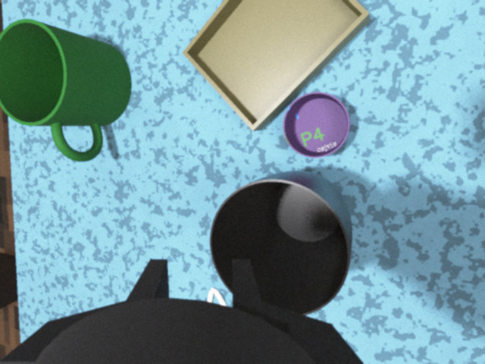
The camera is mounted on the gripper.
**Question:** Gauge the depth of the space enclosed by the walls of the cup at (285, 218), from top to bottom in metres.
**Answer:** 0.116

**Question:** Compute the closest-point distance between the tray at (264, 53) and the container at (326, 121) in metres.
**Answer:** 0.008

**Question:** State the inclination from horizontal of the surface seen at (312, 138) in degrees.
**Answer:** 0

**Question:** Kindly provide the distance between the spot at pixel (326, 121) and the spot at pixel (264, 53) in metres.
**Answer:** 0.080

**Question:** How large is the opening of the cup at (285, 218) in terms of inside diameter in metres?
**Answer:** 0.082

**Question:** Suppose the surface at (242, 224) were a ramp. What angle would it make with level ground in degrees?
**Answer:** 86

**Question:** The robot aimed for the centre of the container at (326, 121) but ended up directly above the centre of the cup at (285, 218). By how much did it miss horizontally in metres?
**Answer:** 0.074

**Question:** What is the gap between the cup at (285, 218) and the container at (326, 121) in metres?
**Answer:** 0.011

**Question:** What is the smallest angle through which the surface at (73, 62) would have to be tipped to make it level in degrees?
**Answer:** 90

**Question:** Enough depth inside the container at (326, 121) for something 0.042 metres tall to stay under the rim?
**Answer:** No.

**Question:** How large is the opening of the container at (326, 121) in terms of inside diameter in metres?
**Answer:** 0.049

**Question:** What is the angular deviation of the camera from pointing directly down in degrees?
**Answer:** 21

